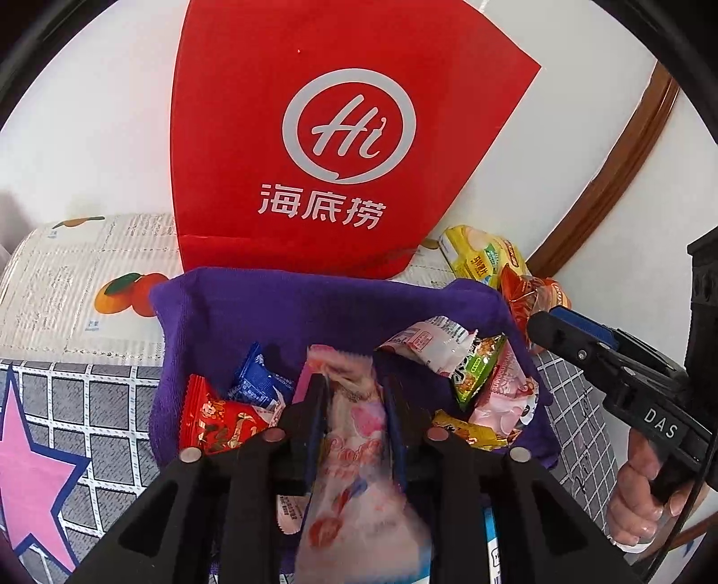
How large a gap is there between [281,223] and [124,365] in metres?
0.165

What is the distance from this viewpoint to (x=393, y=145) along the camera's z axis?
157 millimetres

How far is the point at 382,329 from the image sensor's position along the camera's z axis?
0.249 m

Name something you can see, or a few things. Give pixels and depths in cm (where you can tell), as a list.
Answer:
- purple cloth (278, 310): 20.9 cm
- long pink bear-print snack packet (354, 444): 9.1 cm
- fruit-print mat (76, 287)

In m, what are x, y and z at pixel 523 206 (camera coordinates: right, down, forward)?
(0.311, -0.194, 0.413)

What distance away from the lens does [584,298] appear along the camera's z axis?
47.0 centimetres

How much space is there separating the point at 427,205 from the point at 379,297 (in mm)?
91

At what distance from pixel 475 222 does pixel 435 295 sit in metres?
0.235

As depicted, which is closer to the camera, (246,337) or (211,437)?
(211,437)

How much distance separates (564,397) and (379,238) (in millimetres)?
359

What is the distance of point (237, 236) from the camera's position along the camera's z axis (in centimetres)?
19.8

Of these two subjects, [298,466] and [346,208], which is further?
[346,208]

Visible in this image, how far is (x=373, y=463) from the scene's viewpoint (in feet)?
0.285

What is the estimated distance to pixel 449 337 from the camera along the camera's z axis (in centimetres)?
22.5

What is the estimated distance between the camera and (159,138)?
18.2 centimetres

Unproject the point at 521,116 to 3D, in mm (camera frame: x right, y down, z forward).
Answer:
(228, -268, 253)

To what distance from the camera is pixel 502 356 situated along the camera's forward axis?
218mm

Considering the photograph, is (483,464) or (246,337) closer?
(483,464)
